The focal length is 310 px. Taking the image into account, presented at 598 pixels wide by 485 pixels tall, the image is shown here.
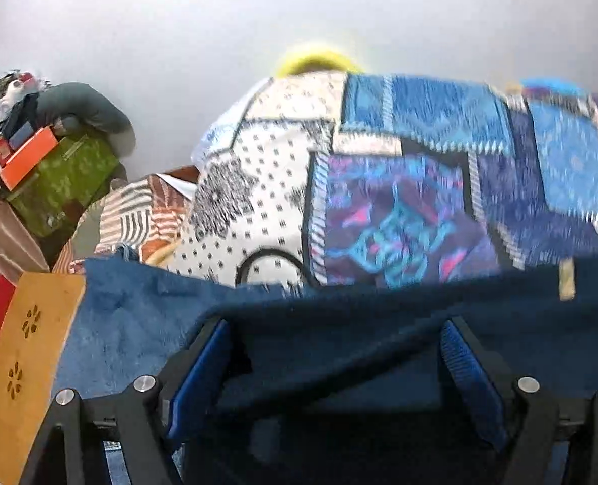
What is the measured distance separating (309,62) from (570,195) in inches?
37.77

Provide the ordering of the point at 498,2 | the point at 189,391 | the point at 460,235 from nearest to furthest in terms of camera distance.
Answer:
the point at 189,391 < the point at 460,235 < the point at 498,2

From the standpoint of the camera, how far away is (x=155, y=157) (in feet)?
4.355

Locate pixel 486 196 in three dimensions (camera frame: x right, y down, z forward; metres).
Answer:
(0.223, -0.056, 0.320)

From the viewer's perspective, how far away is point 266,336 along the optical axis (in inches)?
4.91

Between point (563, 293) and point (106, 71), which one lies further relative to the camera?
point (106, 71)

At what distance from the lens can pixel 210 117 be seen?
1.190 meters

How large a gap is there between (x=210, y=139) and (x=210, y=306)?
27.5cm

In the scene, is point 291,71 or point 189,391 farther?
point 291,71

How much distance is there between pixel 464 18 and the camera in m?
0.794

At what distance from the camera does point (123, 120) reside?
1.152 m

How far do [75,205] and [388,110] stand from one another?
92.2 cm

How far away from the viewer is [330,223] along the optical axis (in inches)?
12.40

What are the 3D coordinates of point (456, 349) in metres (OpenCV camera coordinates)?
(0.052, 0.037, 0.090)

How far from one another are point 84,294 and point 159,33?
1.156 meters

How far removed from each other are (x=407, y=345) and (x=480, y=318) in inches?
1.45

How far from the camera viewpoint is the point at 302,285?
0.292 meters

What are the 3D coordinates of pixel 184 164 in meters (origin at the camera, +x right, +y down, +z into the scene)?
(-0.545, -0.364, 1.358)

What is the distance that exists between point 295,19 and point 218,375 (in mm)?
1143

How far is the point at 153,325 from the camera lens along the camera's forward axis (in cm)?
19.0

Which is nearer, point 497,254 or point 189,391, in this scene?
point 189,391

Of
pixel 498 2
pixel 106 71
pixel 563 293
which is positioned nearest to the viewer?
pixel 563 293

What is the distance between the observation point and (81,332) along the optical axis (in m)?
0.179
